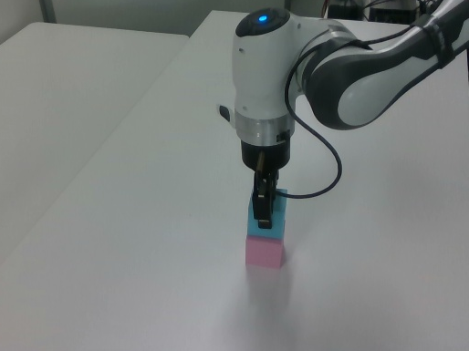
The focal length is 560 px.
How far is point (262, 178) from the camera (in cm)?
84.4
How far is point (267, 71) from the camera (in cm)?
72.0
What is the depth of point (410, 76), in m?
0.673
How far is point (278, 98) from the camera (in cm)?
75.3
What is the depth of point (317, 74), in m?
0.690
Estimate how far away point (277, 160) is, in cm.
82.3
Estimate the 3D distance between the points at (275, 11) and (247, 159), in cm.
22.5
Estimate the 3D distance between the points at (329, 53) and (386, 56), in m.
0.068
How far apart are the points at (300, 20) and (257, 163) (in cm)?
21.9
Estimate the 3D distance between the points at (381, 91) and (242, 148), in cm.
23.7
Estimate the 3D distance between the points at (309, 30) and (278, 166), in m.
0.208
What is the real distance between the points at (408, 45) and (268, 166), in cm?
26.2
